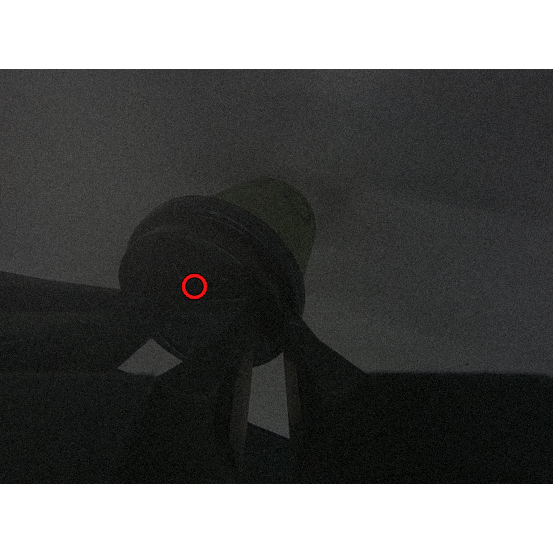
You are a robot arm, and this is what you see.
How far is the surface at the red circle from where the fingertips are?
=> 35mm.
